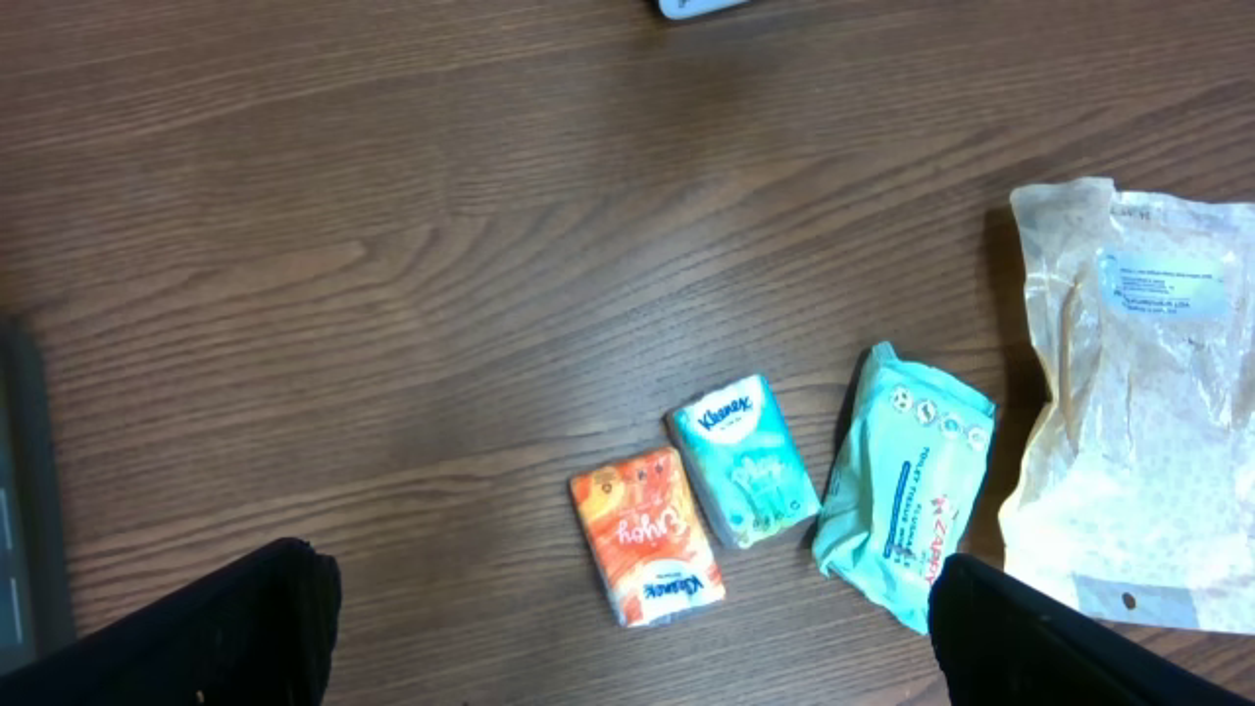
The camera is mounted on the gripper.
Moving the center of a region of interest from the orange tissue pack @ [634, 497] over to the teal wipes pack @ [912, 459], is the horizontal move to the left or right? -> Right.
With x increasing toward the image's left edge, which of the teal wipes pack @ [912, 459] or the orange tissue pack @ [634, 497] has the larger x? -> The orange tissue pack.
